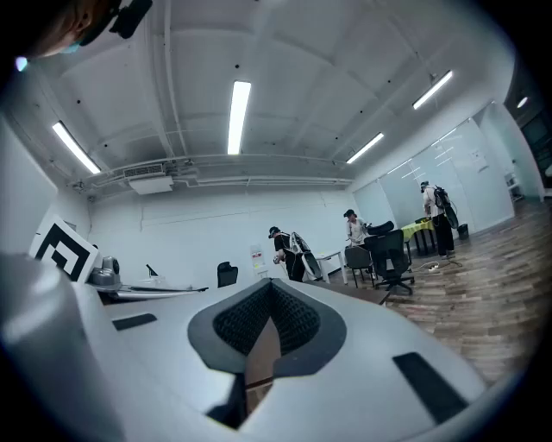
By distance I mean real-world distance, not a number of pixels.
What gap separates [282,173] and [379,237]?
2.929m

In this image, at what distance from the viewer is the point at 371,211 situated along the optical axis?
3.755 metres

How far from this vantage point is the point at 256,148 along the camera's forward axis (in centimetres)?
326.4

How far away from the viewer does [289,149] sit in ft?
11.331

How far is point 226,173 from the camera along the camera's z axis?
3115 millimetres

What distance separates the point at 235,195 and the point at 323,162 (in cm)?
298.7

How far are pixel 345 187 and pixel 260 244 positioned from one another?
3.986 metres

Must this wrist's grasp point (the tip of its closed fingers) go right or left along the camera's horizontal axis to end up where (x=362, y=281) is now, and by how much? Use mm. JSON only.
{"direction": "right", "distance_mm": 1832}

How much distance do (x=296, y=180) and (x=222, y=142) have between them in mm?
2083

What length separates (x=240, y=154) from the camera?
7.511 feet

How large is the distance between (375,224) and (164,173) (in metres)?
5.856

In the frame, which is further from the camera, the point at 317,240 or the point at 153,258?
the point at 317,240

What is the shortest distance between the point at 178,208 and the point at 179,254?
1058 millimetres

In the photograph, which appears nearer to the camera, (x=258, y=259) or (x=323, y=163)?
(x=258, y=259)

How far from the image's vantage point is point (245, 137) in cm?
289.8

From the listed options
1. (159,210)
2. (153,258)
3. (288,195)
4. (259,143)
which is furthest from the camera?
(288,195)

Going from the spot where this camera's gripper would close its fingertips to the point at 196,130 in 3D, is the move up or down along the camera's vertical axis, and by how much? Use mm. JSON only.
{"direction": "up", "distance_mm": 1796}

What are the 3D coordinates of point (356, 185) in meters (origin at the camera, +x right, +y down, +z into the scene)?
(3.038, -1.108, 4.168)

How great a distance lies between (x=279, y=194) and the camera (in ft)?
11.984

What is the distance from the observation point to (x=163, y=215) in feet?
8.229

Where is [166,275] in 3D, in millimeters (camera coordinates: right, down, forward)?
(-2155, 1227, 2113)

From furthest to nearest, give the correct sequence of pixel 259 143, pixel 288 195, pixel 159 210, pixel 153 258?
pixel 288 195 → pixel 259 143 → pixel 159 210 → pixel 153 258

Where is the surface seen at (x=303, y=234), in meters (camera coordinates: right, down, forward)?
(0.822, 0.489, 3.397)

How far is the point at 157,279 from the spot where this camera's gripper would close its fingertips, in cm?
246.9

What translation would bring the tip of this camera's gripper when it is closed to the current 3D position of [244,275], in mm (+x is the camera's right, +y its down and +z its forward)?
(-575, 1208, 2476)

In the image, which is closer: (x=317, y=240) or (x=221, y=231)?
(x=221, y=231)

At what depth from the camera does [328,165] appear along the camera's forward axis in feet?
13.281
